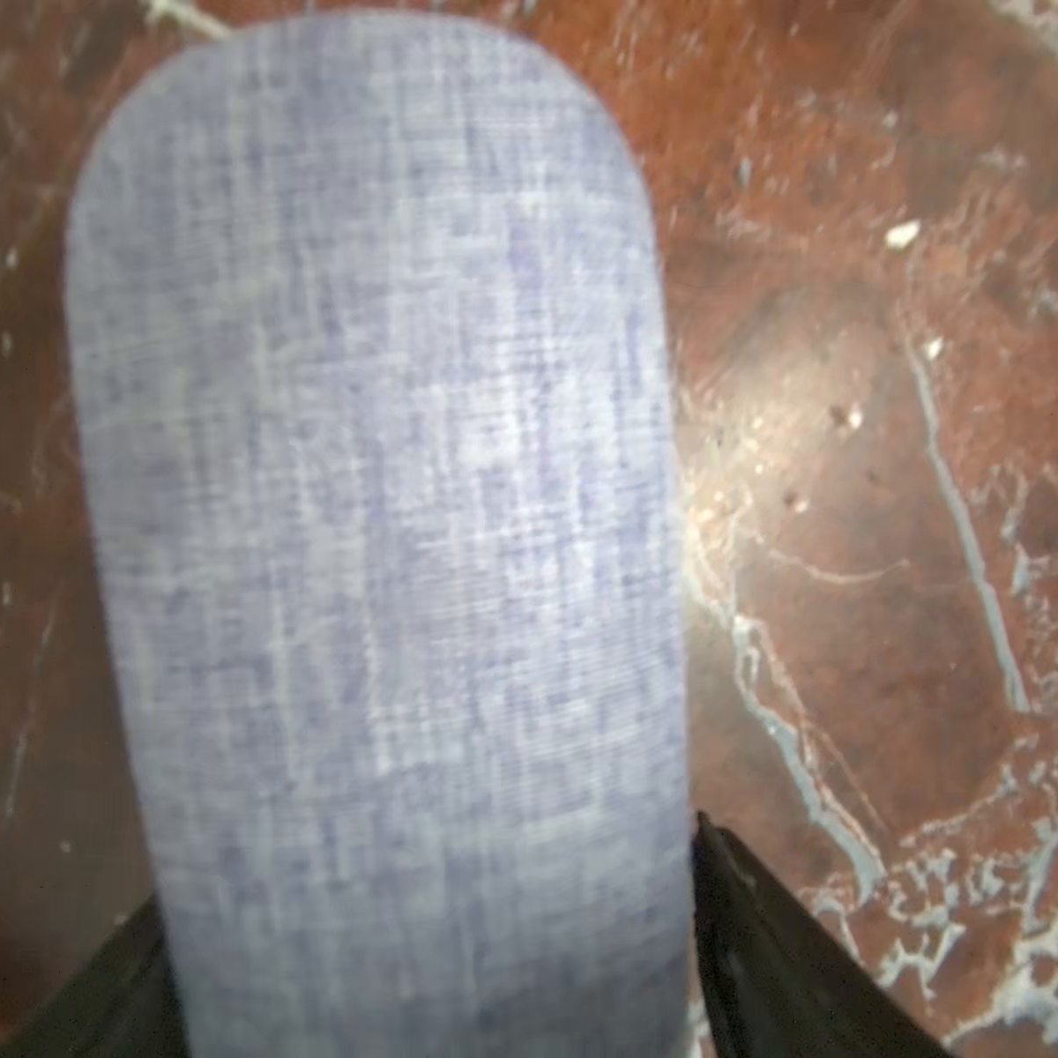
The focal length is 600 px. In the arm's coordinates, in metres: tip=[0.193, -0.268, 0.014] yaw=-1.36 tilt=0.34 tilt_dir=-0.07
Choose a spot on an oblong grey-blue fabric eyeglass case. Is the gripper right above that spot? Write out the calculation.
Oblong grey-blue fabric eyeglass case: pixel (376, 551)
Where the gripper would land: (466, 837)
Gap right in the picture ≈ -0.012 m
Gap up in the picture ≈ 0.054 m
Picture right, in the arm's axes = (cos(yaw), sin(yaw)) = (cos(-1.36), sin(-1.36)) = (0.209, -0.978)
Picture up, in the arm's axes = (-sin(yaw), cos(yaw)) = (0.978, 0.209)
Move = gap right * picture right + gap up * picture up = -0.012 * (0.209, -0.978) + 0.054 * (0.978, 0.209) = (0.050, 0.023) m
New position = tip + move = (0.193, -0.268) + (0.050, 0.023) = (0.243, -0.245) m
Distance to move = sqrt(0.050^2 + 0.023^2) = 0.055 m
Lined up (within 0.02 m)? 0.055 >= 0.02, so no
